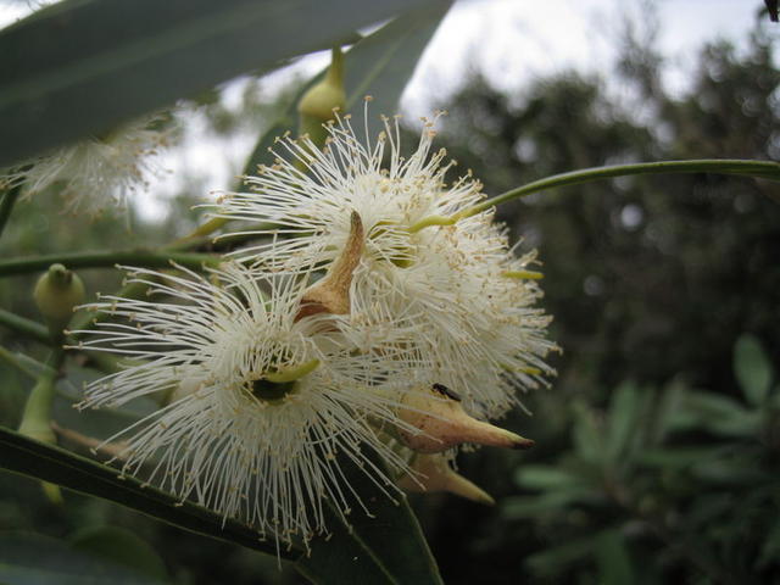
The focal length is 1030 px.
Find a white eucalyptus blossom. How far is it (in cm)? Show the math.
Location: (249, 396)
Endpoints: (88, 306), (402, 472)
Apparent size = sqrt((402 - 88)**2 + (472 - 306)**2) = 355 px
Actual size ~ 3.8 cm
Distance from the camera = focal length * actual size / apparent size = 1030 * 3.8 / 355 = 11.0 cm
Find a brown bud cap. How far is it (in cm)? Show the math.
Location: (449, 425)
Endpoints: (399, 413), (533, 445)
Apparent size = sqrt((533 - 399)**2 + (445 - 413)**2) = 138 px
Actual size ~ 1.4 cm
Distance from the camera = focal length * actual size / apparent size = 1030 * 1.4 / 138 = 10.4 cm
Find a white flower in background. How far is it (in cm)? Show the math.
Location: (406, 255)
Endpoints: (279, 143), (550, 372)
Apparent size = sqrt((550 - 279)**2 + (372 - 143)**2) = 355 px
Actual size ~ 3.9 cm
Distance from the camera = focal length * actual size / apparent size = 1030 * 3.9 / 355 = 11.3 cm
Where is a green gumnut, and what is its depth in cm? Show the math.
Location: (323, 101)
Endpoints: (308, 135), (340, 50)
Apparent size = sqrt((340 - 308)**2 + (135 - 50)**2) = 91 px
Actual size ~ 1.1 cm
Distance from the camera = focal length * actual size / apparent size = 1030 * 1.1 / 91 = 12.5 cm
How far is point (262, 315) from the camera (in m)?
0.109
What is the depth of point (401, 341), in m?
0.105
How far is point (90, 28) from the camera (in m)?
0.070
